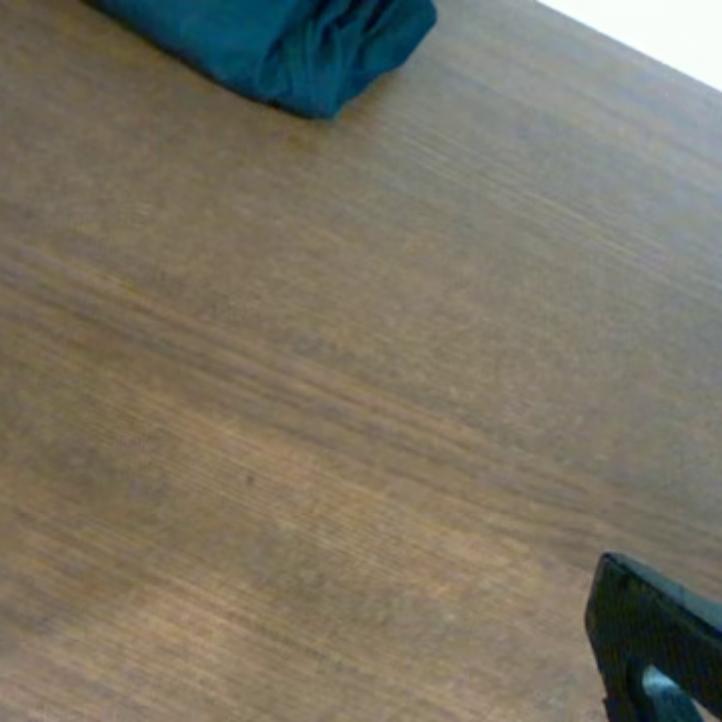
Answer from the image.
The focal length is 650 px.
the dark blue garment seen at [297, 53] vert. offset from the tool axis, wrist cam: 0.069 m up
the dark blue garment seen at [297, 53] offset from gripper (L/R): 0.008 m to the right
end effector to the dark blue garment seen at [297, 53] axial: 0.253 m
